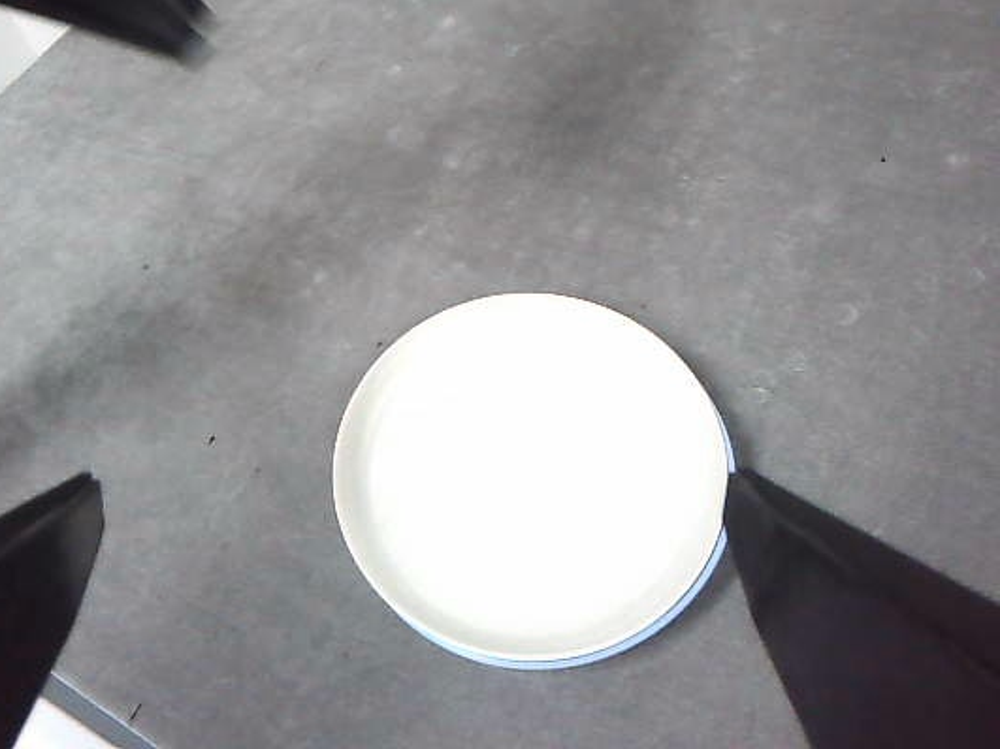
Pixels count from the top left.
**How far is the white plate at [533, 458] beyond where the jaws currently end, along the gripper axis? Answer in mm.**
299 mm

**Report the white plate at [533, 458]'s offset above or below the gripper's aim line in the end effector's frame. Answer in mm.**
181 mm down

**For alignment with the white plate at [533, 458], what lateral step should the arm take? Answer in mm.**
67 mm right

